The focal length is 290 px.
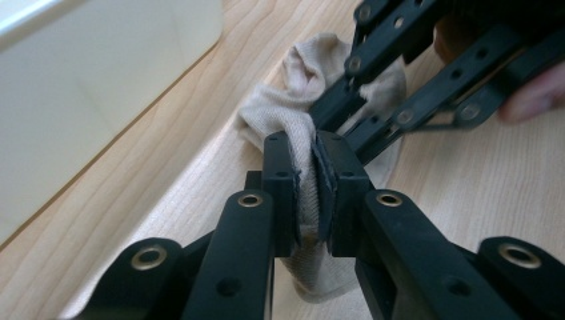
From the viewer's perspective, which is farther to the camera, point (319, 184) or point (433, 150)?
point (433, 150)

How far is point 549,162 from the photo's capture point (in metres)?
0.172

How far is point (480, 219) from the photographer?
151mm

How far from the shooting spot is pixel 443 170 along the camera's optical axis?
0.164m

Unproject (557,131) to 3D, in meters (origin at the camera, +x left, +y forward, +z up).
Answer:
(-0.175, 0.183, 0.018)

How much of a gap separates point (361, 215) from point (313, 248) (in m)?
0.025

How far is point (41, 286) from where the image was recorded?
0.122 m

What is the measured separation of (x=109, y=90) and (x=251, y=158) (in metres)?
0.075

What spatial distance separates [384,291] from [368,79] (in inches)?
3.67

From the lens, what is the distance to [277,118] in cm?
11.6

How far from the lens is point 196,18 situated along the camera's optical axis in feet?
0.537

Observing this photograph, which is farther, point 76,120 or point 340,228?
point 76,120

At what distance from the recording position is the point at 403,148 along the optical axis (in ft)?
0.554

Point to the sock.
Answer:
(293, 100)

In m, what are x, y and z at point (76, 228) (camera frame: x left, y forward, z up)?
(0.096, 0.134, -0.032)

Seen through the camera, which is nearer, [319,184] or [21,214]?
[319,184]

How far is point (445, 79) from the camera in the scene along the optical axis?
111 mm

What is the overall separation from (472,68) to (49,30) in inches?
5.88
